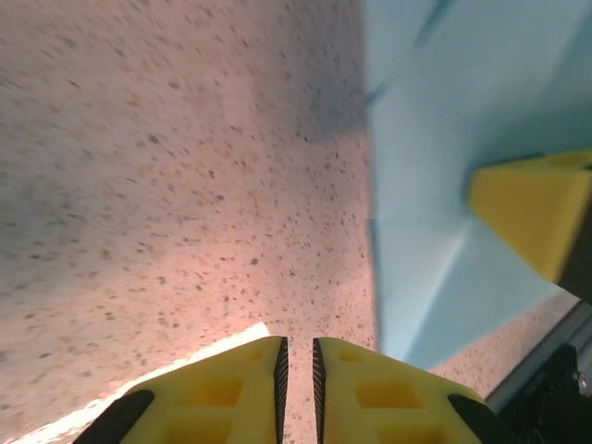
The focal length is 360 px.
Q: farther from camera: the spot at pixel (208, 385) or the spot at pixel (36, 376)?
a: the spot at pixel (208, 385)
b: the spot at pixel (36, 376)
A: b: the spot at pixel (36, 376)
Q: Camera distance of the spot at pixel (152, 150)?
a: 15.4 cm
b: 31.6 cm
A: a: 15.4 cm
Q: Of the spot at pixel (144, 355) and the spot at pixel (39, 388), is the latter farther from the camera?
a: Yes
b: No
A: b: No
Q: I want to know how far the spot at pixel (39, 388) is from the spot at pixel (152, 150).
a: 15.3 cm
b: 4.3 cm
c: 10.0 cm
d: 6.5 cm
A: c: 10.0 cm
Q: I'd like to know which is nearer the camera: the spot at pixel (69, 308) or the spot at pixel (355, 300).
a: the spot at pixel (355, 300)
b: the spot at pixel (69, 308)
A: b: the spot at pixel (69, 308)
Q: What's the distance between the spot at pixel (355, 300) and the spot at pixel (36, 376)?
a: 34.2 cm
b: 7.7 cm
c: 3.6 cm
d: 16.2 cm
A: d: 16.2 cm
